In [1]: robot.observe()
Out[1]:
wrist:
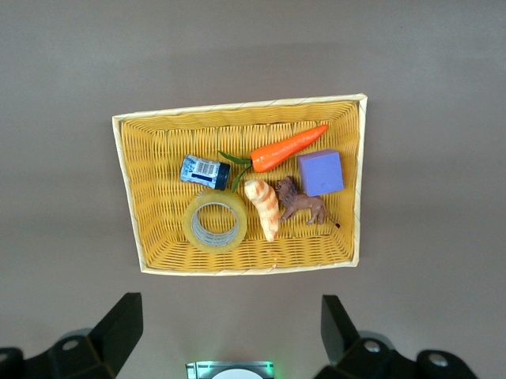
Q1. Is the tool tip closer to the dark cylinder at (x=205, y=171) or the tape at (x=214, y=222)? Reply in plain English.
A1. Go with the dark cylinder.

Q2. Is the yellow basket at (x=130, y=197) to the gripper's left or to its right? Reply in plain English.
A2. I'd say left.

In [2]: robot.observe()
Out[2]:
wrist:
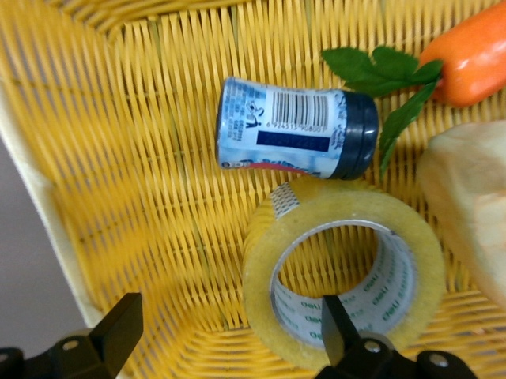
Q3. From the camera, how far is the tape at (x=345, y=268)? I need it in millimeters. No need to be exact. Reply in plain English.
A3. It's about 215 millimetres away.

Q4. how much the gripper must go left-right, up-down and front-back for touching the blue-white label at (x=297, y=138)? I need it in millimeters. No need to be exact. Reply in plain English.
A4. Should be 31 millimetres right, 86 millimetres up and 7 millimetres back.

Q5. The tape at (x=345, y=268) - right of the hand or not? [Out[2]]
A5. yes

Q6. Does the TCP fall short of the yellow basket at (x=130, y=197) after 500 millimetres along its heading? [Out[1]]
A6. no

